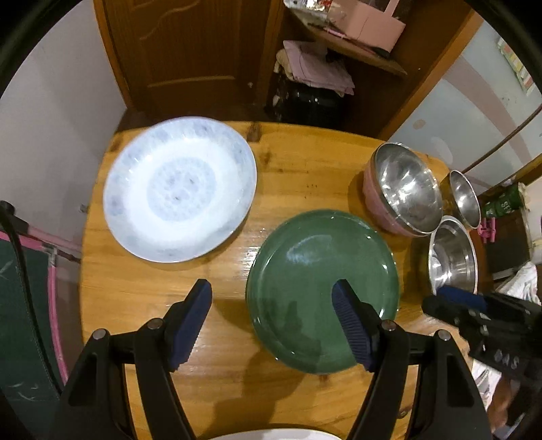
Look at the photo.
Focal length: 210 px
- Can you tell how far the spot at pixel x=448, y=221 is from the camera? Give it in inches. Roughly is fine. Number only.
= 8
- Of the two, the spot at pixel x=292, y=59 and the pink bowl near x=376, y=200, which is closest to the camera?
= pink bowl near x=376, y=200
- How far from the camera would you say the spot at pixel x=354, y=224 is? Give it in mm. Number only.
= 221
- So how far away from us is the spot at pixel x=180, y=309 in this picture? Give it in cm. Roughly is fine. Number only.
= 8
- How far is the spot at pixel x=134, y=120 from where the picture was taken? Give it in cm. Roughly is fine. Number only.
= 100
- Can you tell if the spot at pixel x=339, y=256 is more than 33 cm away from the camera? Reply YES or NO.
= NO.
